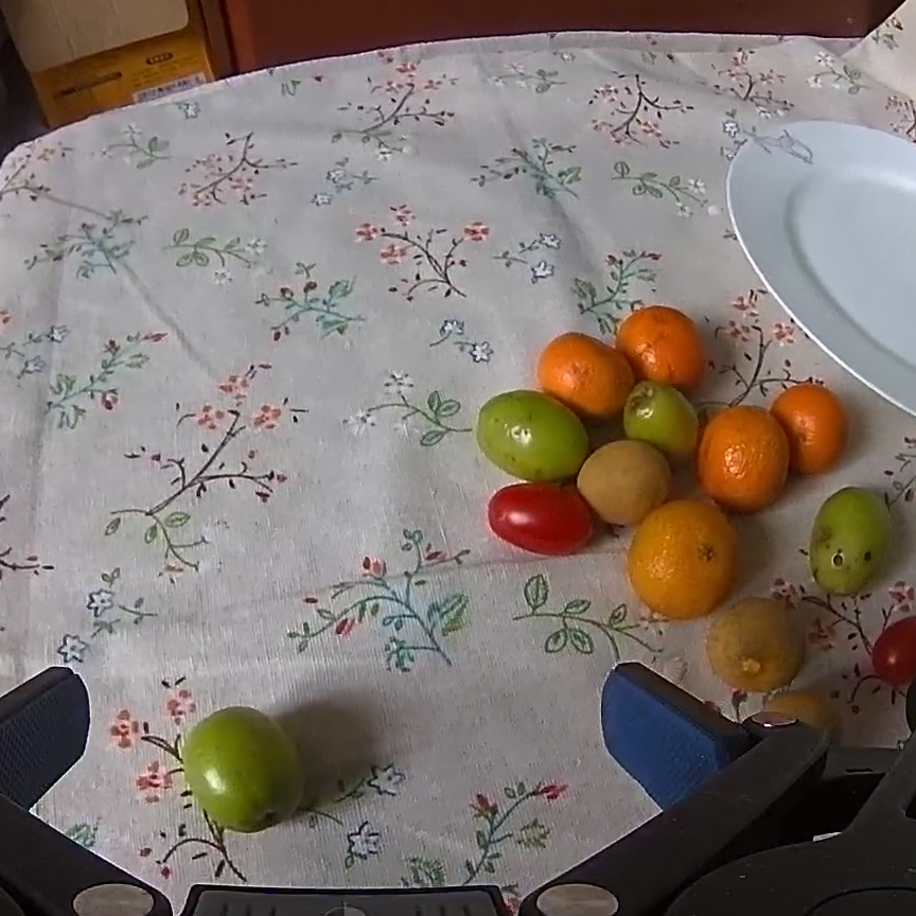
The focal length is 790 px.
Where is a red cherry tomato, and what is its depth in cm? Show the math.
Position in the image: (543, 517)
Opposite edges: (488, 520), (593, 520)
Size in the image = 593 - 488 = 105 px
Actual size: about 3.1 cm
Depth = focal length * actual size / size in the image = 790 * 3.1 / 105 = 23.3 cm
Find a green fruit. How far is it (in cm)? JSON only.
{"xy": [242, 767], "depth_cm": 18.2}
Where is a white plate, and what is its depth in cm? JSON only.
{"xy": [890, 254], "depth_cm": 28.7}
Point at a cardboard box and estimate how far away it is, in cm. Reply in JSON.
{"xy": [107, 30], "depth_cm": 44.7}
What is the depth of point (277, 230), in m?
0.324
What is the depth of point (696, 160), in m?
0.330
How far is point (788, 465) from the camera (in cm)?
22.3
